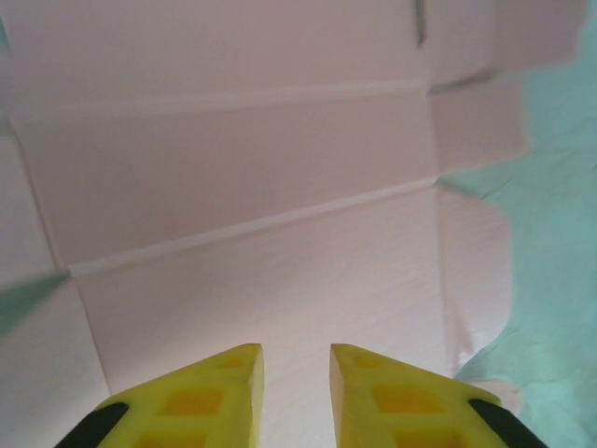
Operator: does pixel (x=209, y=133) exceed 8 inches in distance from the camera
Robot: No.
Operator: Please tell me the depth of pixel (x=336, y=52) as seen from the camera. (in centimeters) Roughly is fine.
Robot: ~14 centimeters.
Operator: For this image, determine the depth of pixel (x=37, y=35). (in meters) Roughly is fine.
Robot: ~0.09 meters.
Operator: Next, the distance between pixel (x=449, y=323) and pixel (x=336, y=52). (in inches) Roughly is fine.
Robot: ~5 inches.
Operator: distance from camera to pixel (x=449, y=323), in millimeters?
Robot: ~179 millimeters.
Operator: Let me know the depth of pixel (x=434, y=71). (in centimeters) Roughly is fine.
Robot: ~16 centimeters.
